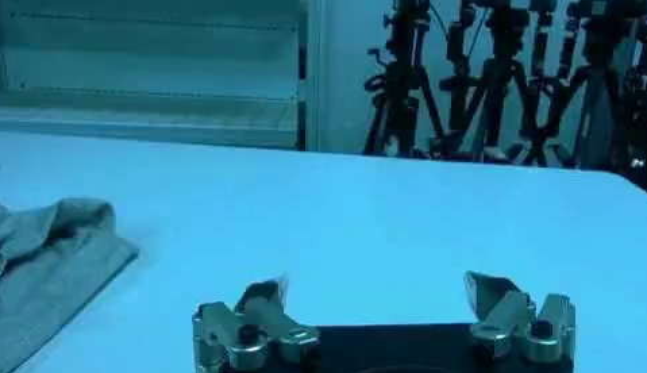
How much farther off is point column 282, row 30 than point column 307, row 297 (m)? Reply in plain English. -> The camera's distance to point column 282, row 30 is greater than its distance to point column 307, row 297 by 0.99 meters.
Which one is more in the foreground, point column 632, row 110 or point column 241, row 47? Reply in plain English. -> Checking point column 632, row 110 against point column 241, row 47, the one with less depth is point column 632, row 110.
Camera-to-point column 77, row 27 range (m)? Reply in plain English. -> Point column 77, row 27 has a depth from the camera of 1.36 meters.
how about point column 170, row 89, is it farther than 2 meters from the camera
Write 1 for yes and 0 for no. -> 0
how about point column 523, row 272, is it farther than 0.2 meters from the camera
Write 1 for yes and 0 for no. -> 1
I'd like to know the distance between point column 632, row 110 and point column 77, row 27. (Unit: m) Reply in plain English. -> A straight line from point column 632, row 110 to point column 77, row 27 would be 1.56 meters long.
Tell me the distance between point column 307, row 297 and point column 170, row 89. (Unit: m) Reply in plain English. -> As the crow flies, point column 307, row 297 to point column 170, row 89 is 1.21 meters.
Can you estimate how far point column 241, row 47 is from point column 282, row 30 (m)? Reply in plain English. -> In the real scene, point column 282, row 30 and point column 241, row 47 are separated by 0.13 meters, point to point.
